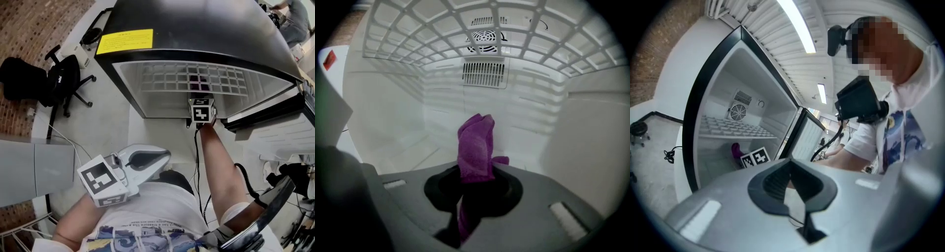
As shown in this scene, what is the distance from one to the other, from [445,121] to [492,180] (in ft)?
0.561

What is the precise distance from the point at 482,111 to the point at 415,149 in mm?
175

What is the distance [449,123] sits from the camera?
0.621 feet

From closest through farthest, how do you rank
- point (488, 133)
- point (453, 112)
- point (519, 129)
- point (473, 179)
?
point (473, 179) → point (488, 133) → point (519, 129) → point (453, 112)

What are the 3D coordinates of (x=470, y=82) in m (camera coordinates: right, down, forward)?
(-0.009, -0.089, 0.147)

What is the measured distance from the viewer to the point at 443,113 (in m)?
0.187

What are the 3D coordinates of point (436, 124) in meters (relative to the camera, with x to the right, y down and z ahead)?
(-0.110, -0.002, 0.204)

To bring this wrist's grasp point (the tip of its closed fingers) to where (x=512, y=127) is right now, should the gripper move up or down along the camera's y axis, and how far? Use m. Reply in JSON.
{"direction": "up", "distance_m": 0.047}

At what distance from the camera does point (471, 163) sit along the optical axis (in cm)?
7.4

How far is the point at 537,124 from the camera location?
0.122 meters

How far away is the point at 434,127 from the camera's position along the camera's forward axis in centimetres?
20.9

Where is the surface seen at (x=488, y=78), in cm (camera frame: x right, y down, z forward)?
(2.8, -9.3, 13.2)

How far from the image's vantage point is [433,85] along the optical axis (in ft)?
0.575

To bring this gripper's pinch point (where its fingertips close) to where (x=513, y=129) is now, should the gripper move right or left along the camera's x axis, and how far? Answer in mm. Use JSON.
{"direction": "right", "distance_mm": 87}

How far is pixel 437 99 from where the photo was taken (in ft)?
0.600

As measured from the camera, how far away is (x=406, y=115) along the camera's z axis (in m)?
0.158

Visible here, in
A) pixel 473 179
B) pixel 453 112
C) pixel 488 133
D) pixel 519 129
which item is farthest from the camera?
pixel 453 112

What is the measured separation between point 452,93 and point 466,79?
4.7 cm

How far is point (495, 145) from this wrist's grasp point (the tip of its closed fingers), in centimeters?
7.9

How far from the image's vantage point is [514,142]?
0.481ft

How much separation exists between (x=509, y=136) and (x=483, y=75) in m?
0.136

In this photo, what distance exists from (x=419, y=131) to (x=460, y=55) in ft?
0.745

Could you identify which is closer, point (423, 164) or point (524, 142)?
point (423, 164)

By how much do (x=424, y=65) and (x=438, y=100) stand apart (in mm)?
106

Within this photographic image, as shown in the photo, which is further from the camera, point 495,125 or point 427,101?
point 427,101

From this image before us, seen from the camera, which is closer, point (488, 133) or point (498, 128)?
point (488, 133)

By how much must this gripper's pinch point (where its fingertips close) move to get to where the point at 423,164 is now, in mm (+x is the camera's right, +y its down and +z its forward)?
(-88, 21, 5)
